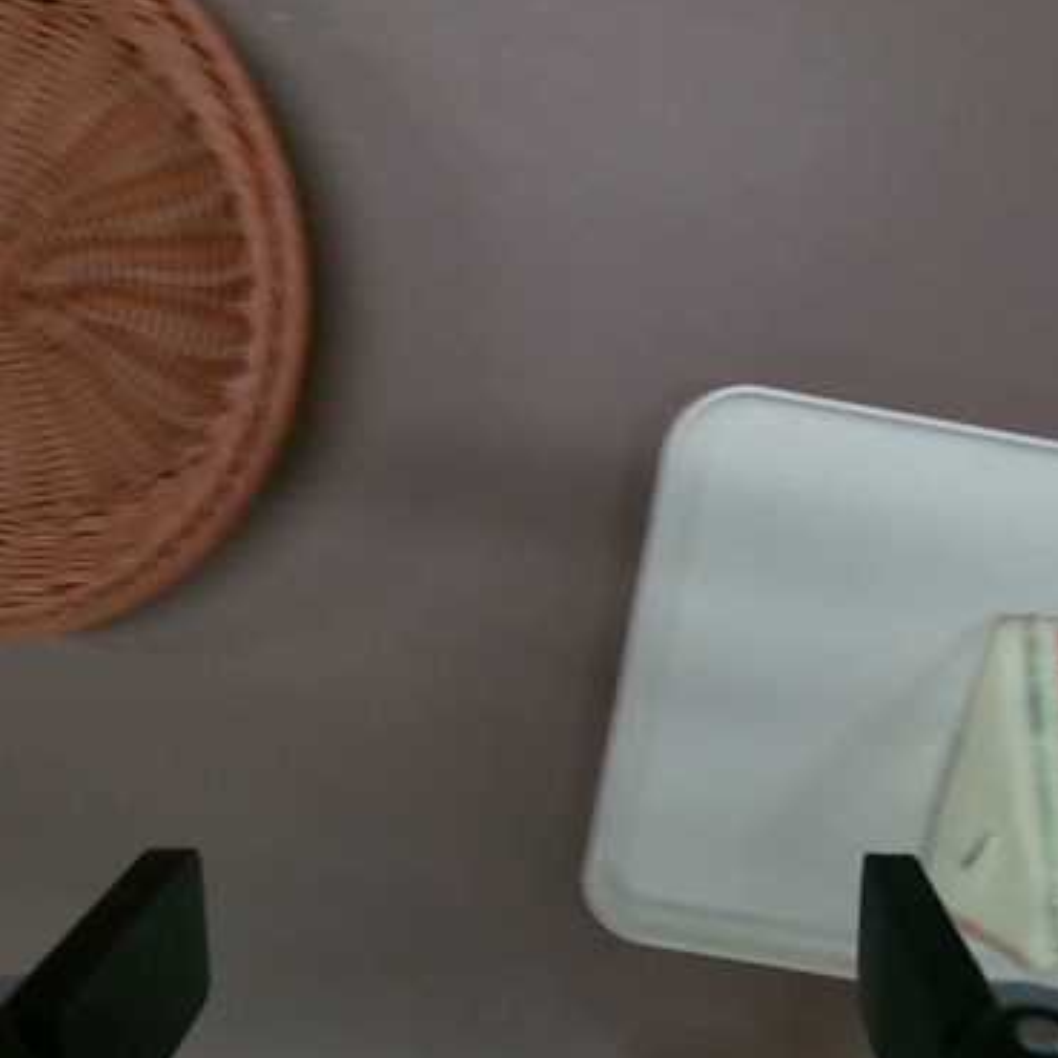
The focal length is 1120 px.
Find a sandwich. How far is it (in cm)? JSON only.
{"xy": [1056, 789], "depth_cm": 44.5}
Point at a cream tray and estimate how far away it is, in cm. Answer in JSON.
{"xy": [804, 663], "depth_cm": 49.6}
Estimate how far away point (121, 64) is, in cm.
43.6
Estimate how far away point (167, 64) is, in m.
0.417
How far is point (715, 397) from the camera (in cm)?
46.5
